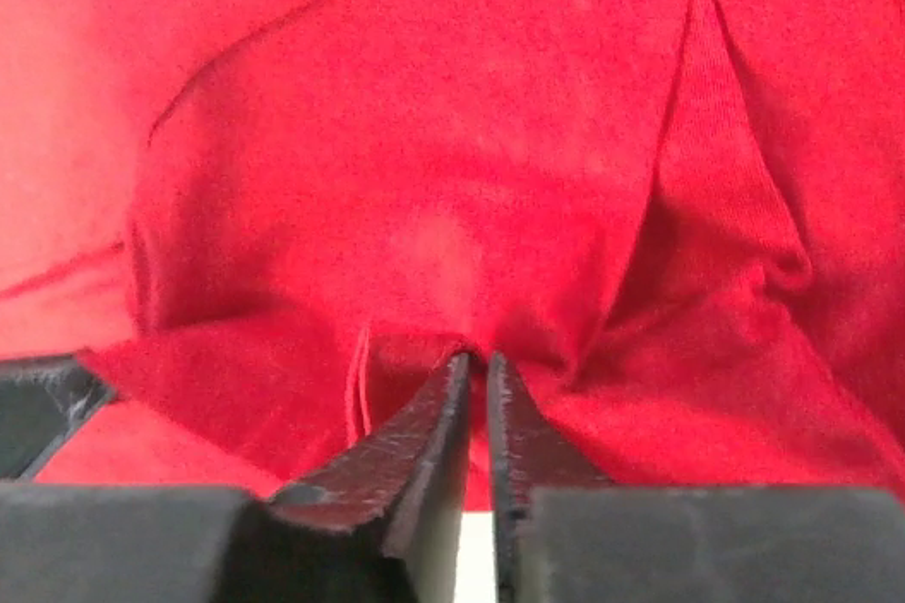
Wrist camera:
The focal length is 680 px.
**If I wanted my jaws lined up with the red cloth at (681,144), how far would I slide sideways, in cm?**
Maybe 4.4 cm right.

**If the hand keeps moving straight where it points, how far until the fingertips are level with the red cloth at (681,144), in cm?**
3.7 cm forward.

